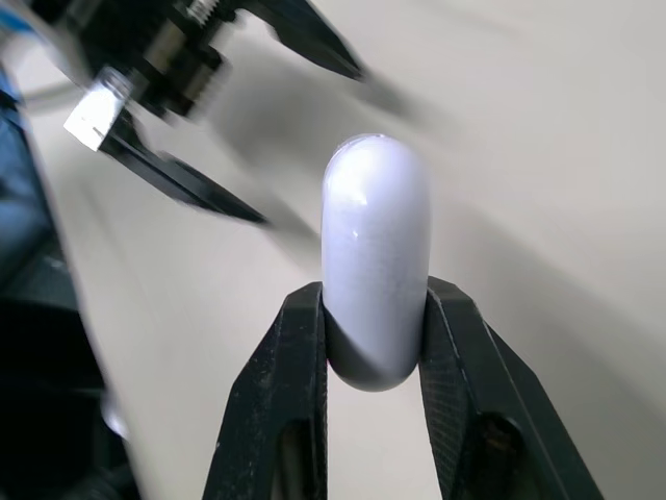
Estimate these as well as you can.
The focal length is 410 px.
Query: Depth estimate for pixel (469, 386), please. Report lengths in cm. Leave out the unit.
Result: 6.1
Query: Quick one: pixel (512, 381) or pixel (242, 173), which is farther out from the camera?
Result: pixel (242, 173)
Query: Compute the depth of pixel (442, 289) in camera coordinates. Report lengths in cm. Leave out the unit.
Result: 8.3
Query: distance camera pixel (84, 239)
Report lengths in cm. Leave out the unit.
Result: 29.2
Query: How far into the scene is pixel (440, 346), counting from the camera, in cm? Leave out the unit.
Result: 7.2
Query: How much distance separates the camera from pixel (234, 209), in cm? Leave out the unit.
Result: 16.8
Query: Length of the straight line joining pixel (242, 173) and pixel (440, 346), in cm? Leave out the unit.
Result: 18.6
